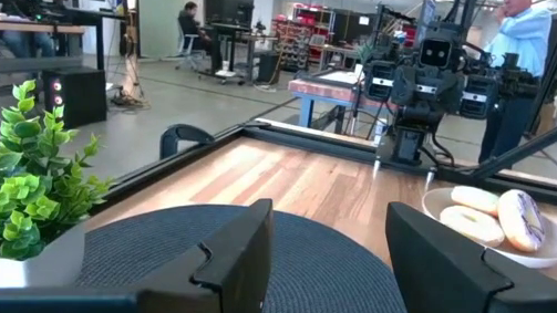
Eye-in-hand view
Comparing pixel <240, 219> and pixel <85, 108>, the more distant object is pixel <85, 108>.
Weighing pixel <475, 216> against pixel <150, 10> for camera distance, the nearer is pixel <475, 216>.
The camera sees pixel <64, 60> at a depth of 3673 millimetres.
The photo places pixel <348, 148> at a depth of 795 millimetres.
The actual distance between pixel <68, 196> and pixel <64, 60> is close to 4048 millimetres.
